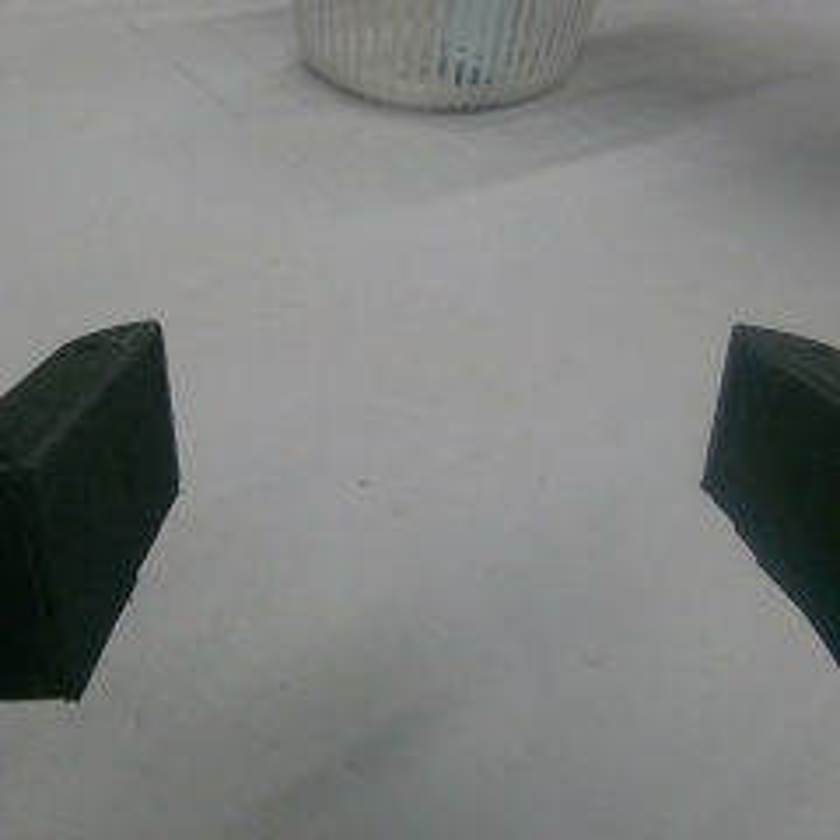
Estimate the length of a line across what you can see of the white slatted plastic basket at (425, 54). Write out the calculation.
Actual size ≈ 11.3 cm
Opposite edges: (306, 54), (575, 54)
Apparent size = 575 − 306 = 269 px
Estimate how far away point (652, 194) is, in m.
0.28
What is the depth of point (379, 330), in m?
0.21
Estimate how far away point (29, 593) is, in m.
0.07
